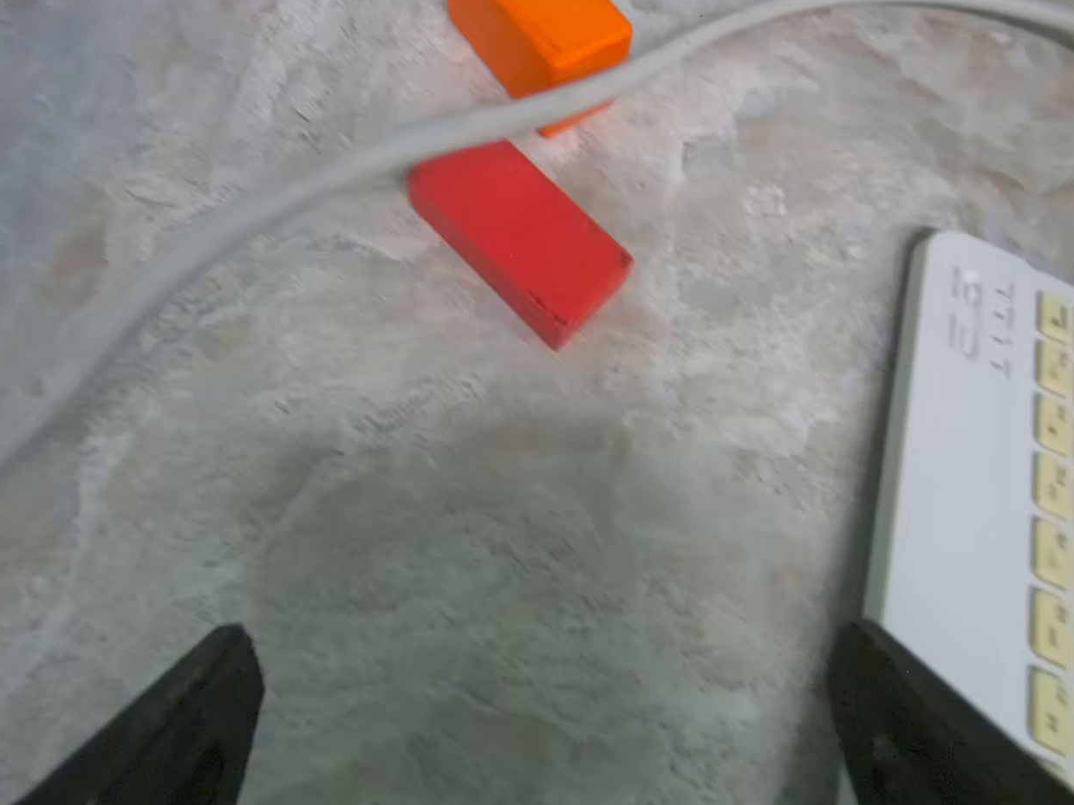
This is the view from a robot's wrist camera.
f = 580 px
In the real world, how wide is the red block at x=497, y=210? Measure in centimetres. Just about 3.1 cm.
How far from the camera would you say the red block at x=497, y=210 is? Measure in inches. About 6.3 in from the camera.
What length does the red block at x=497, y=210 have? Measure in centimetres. I make the red block at x=497, y=210 about 6.0 cm.
